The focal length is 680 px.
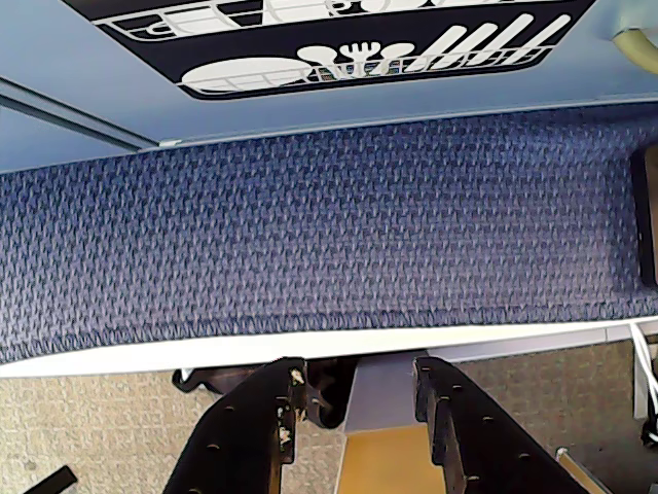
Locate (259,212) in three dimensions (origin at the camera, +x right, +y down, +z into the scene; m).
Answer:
(-0.036, -0.012, 0.262)

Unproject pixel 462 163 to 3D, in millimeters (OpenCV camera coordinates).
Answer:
(42, -31, 261)

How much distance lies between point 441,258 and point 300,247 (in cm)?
5.5

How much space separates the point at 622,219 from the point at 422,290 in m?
0.085

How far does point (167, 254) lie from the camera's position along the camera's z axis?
0.264 m

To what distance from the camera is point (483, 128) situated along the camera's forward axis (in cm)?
26.1

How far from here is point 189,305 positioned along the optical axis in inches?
10.49

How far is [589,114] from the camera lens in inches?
10.17

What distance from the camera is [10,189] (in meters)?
0.258

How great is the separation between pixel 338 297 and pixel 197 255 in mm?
58

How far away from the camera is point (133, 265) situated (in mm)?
264

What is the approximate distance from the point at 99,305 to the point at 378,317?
113mm

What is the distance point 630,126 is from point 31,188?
0.778 ft

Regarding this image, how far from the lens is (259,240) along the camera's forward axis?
0.864 feet

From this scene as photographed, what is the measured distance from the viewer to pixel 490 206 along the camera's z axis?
0.263 m

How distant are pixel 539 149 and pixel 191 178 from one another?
136mm

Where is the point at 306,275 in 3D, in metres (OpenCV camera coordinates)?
(-0.018, 0.013, 0.265)

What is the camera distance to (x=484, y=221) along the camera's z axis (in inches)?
10.37
